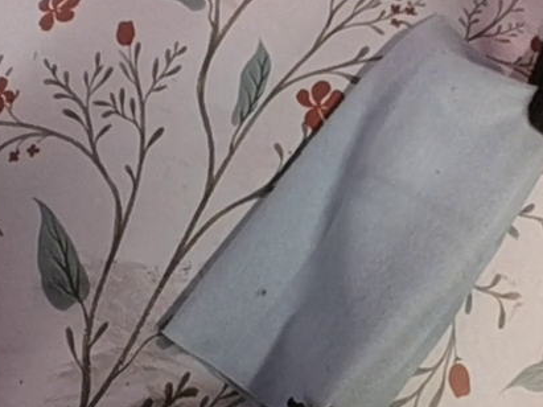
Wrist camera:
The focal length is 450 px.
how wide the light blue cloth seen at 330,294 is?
6.1 cm
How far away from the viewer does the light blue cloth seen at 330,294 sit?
11.3 cm
